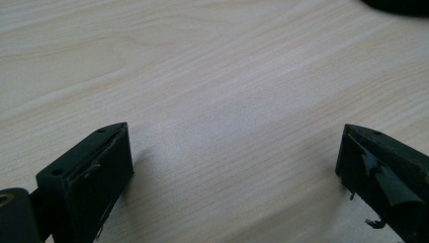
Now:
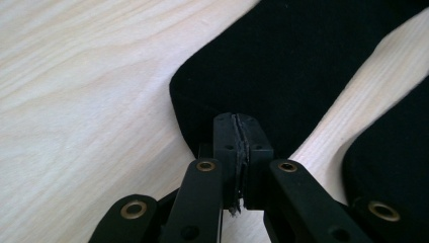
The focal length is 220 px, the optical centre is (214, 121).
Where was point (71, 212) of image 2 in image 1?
[225, 69]
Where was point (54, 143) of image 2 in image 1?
[221, 28]
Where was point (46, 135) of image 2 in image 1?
[217, 23]
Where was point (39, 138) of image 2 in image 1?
[213, 24]
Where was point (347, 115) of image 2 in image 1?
out of view
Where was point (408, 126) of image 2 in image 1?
out of view
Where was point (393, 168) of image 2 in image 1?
out of view
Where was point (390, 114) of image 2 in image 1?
out of view
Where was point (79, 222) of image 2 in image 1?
[229, 77]
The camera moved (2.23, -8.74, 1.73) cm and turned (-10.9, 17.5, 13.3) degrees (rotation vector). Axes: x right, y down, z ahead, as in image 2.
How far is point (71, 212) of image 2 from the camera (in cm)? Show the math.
In image 1: (225, 69)
Lens distortion: small
Corrected for the turn = (225, 69) rotated by (10.9, -17.5, -13.3) degrees = (136, 26)
Parallax in y = 26 - 212 = -186 px
Pixels from centre = 26 - 121 = -95 px
Depth = (focal length × move down - pixels from centre × move ahead) / parallax = (220 × (-8.74) - (-95) × 1.73) / (-186) = (-1922.8 - (-164.35)) / (-186) = -1758.45 / (-186) = 9.5 cm
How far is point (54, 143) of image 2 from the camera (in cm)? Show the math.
In image 1: (221, 28)
Lens distortion: small
Corrected for the turn = (221, 28) rotated by (10.9, -17.5, -13.3) degrees = (118, -24)
Parallax in y = -24 - 143 = -167 px
Pixels from centre = -24 - 121 = -145 px
Depth = (focal length × move down - pixels from centre × move ahead) / parallax = (220 × (-8.74) - (-145) × 1.73) / (-167) = (-1922.8 - (-250.85)) / (-167) = -1671.95 / (-167) = 10.0 cm
